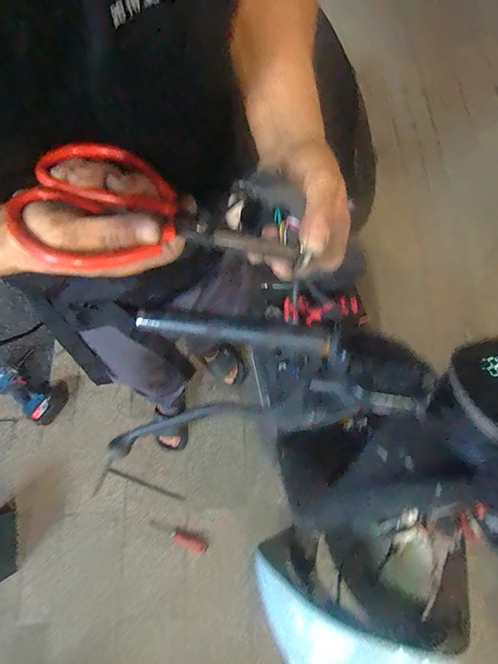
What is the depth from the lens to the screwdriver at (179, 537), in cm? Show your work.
Edges: (149, 522), (208, 547)
Actual size across the view ≈ 19.5 cm
Size in pixels = √((208 − 149)² + (547 − 522)²) = 64 px
Focal length ≈ 340 px
Depth = focal length × actual size ÷ size in pixels = 340 × 19.5 ÷ 64 = 103.6 cm
